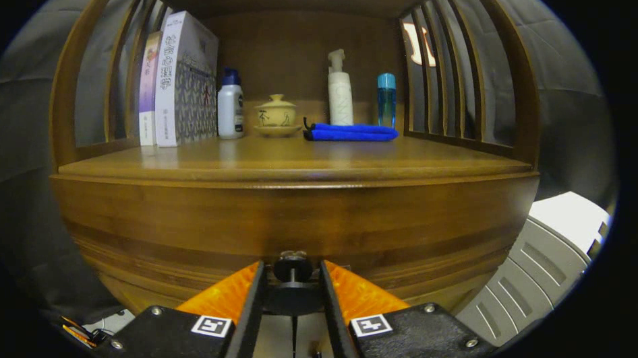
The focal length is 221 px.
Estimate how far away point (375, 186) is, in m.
0.132
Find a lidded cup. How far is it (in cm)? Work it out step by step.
Pixel: (276, 113)
Edges: (256, 115), (296, 115)
Span in pixels = 296 - 256 = 40 px
Real span ≈ 6.7 cm
Depth = focal length * real span / span in pixels = 221 * 6.7 / 40 = 37.0 cm
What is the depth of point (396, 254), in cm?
14.4
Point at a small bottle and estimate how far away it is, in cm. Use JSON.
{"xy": [230, 105], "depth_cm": 32.8}
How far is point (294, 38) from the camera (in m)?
0.414
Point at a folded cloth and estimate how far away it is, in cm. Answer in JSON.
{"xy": [352, 132], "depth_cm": 31.2}
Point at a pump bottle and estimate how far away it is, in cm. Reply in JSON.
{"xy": [340, 89], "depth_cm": 37.2}
